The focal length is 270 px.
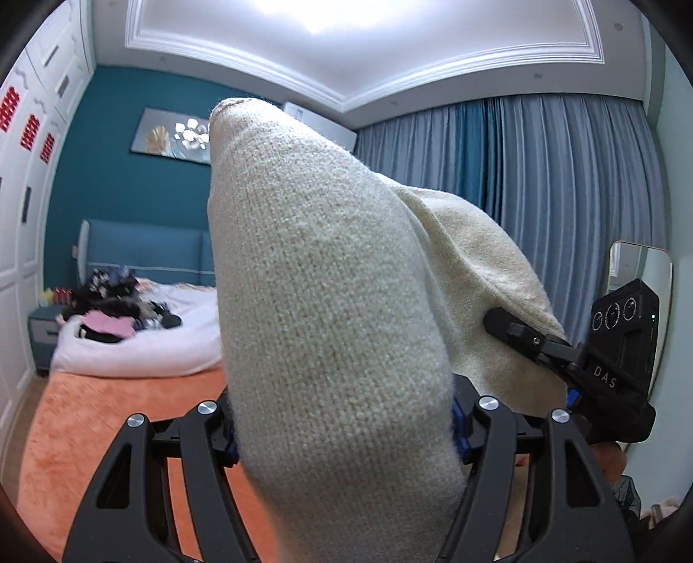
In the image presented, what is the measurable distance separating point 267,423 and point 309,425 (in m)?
0.01

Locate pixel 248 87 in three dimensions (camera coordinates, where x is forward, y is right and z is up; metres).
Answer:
(1.784, -0.859, 1.730)

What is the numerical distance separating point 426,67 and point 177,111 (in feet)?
6.54

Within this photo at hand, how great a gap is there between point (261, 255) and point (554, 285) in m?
1.60

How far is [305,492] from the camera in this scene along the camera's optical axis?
0.06m

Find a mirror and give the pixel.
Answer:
[637, 273]

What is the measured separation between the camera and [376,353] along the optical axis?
2.65 inches

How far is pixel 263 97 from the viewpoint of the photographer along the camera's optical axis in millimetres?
1952

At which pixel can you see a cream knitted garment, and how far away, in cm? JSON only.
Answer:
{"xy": [329, 312], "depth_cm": 6.9}

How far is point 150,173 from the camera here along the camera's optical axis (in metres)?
1.49

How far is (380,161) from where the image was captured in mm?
2265

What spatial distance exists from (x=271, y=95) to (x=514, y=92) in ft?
6.62

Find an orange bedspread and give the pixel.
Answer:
(87, 433)

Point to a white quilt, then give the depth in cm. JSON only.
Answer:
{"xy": [143, 347], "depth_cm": 81.5}

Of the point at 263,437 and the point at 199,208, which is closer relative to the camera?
the point at 263,437

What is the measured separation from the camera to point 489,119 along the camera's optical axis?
4.703 feet

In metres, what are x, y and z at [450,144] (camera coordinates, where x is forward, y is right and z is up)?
(1.721, 0.796, 1.042)

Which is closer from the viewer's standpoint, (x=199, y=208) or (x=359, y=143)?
(x=199, y=208)

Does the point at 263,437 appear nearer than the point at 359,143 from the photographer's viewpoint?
Yes

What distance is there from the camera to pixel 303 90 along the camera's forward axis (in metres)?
1.89

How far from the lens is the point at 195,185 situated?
1.74 meters

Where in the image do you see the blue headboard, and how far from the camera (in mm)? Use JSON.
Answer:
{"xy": [147, 251], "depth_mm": 1476}
